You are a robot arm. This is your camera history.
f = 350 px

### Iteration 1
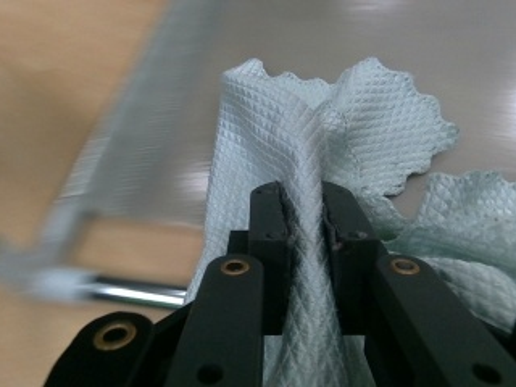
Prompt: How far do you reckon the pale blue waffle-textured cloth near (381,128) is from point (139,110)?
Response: approx. 10.9 cm

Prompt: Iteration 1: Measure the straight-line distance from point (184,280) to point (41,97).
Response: approx. 13.4 cm


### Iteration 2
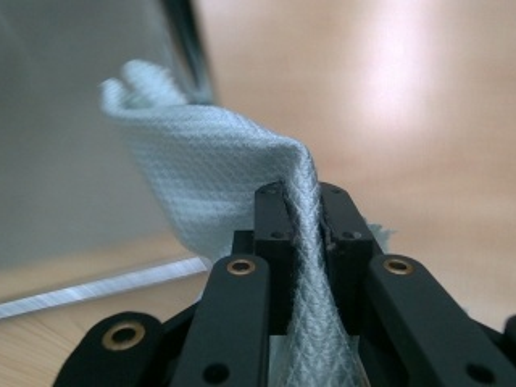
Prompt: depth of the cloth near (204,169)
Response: approx. 12.4 cm

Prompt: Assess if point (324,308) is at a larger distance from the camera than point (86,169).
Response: no

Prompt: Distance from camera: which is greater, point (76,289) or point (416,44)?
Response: point (416,44)

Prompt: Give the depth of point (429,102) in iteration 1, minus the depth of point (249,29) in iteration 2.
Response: -21.3 cm

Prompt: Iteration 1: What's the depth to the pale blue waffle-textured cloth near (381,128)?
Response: approx. 11.5 cm

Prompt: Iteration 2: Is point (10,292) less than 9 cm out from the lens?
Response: no

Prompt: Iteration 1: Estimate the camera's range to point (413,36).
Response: approx. 16.4 cm

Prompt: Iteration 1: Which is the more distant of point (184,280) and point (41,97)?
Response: point (41,97)

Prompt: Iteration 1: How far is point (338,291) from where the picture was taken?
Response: approx. 7.6 cm

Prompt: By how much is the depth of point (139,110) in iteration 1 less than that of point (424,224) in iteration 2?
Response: 2.5 cm

